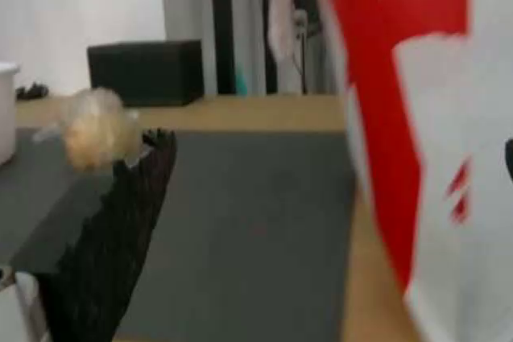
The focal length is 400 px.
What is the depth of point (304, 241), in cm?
35.2
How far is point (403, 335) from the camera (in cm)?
25.7
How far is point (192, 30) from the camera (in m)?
1.051
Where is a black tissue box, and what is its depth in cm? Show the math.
Location: (153, 74)
Edges: (90, 75), (202, 72)
Span in the image = √((202 − 90)² + (75 − 72)²) = 112 px
Actual span ≈ 22.9 cm
Depth = focal length × actual span / span in the image = 400 × 22.9 / 112 = 81.8 cm
